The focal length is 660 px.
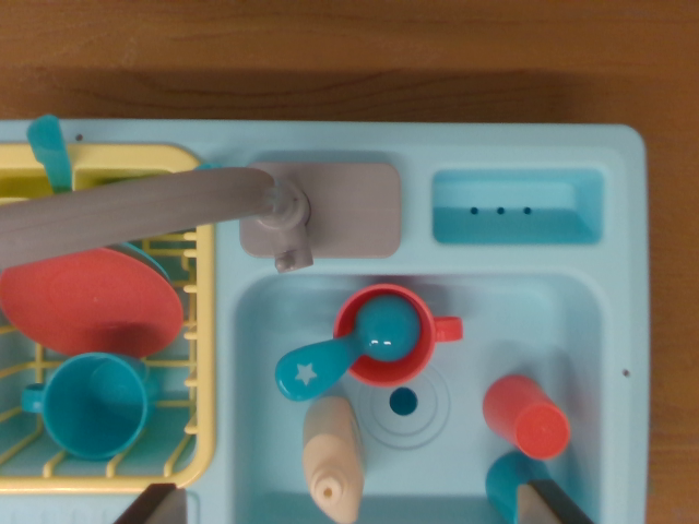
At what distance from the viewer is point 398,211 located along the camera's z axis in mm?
345

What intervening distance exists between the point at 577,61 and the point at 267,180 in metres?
0.314

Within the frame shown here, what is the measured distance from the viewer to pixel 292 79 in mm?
462

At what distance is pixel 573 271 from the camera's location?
36.2cm

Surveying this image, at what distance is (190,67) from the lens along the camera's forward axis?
46.1 cm

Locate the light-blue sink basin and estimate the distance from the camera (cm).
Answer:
(567,318), 40.8 cm

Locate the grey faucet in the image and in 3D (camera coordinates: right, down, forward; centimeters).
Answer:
[131, 212], at (-6.4, -1.6, 19.4)

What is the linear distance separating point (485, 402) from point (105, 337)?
236 millimetres

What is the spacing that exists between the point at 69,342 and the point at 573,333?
0.993ft

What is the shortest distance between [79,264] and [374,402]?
7.64 inches

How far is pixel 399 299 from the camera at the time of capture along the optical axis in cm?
40.0

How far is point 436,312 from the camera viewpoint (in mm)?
423

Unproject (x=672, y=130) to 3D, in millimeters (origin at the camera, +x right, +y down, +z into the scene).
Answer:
(220, -96, 464)

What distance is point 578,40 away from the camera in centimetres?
46.3

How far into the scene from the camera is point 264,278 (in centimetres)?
36.4

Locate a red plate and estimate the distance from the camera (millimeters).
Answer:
(86, 300), 388 millimeters

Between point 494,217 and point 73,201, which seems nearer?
point 73,201

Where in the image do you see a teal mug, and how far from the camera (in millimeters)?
(93, 404), 409 millimeters

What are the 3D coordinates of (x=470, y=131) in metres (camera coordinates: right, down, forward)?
(0.063, -0.074, 0.361)

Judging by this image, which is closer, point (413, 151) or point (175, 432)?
point (413, 151)

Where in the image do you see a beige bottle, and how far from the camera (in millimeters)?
(331, 450), 342 millimeters

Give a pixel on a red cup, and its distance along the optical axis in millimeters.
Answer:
(419, 333), 401 millimeters
